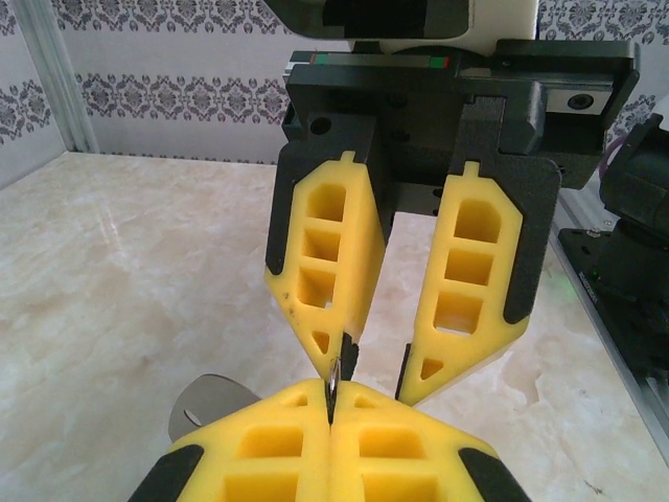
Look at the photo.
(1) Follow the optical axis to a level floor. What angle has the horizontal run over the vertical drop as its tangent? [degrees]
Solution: 55 deg.
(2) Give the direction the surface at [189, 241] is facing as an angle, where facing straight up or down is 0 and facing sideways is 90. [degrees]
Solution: 0 deg.
